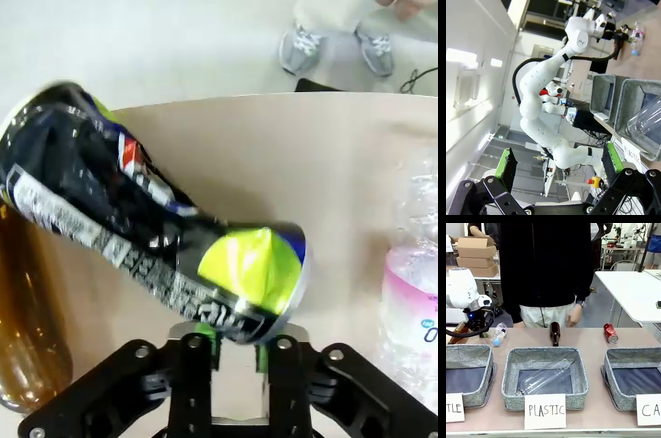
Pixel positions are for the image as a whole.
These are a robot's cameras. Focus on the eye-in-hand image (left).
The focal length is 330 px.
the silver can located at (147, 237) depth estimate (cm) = 10.4
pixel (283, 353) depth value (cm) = 10.3
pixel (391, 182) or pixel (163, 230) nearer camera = pixel (163, 230)
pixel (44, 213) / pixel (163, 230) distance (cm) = 4.2
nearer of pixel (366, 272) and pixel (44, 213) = pixel (44, 213)
